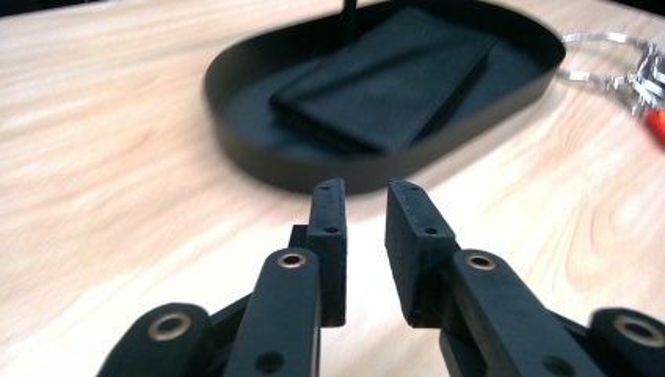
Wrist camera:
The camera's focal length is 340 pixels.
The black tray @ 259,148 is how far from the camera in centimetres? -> 17.2 cm
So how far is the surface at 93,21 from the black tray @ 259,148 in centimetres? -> 27.9 cm
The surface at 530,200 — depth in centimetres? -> 19.8 cm
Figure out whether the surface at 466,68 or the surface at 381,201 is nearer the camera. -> the surface at 381,201
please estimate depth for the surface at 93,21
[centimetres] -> 32.1 cm
